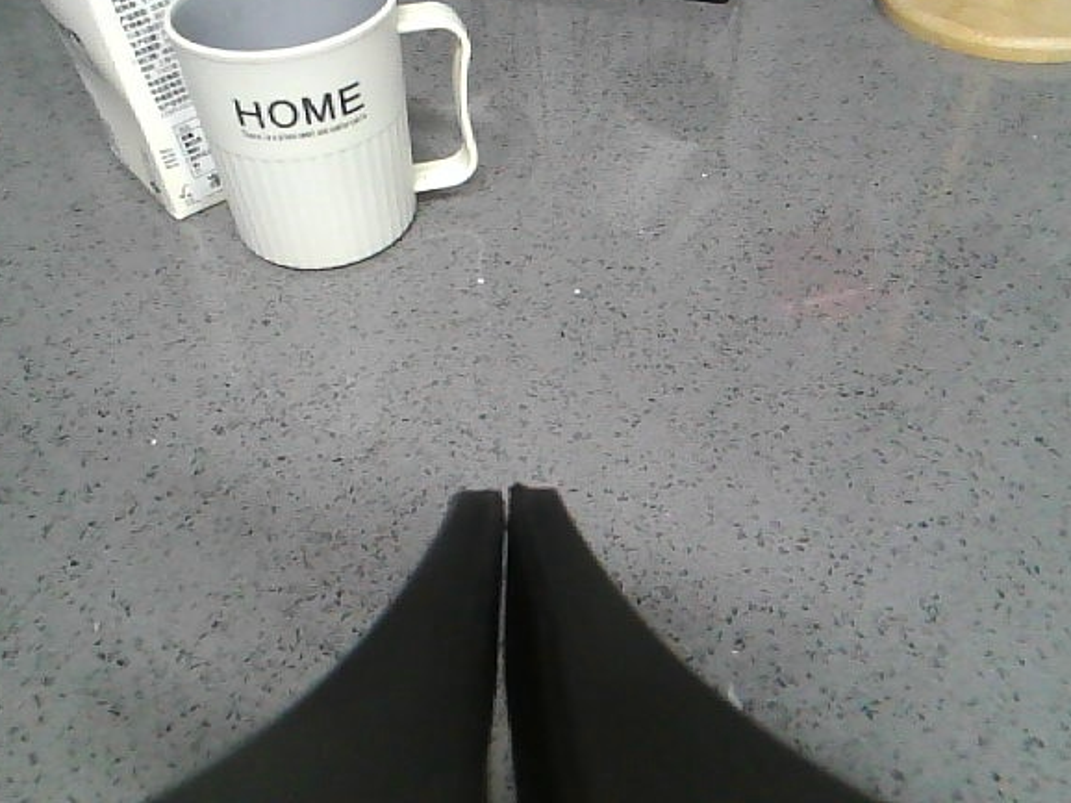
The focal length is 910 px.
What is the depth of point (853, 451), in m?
0.30
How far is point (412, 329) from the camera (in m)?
0.35
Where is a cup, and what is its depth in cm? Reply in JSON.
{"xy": [299, 65], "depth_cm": 31.7}
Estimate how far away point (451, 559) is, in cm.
9.3
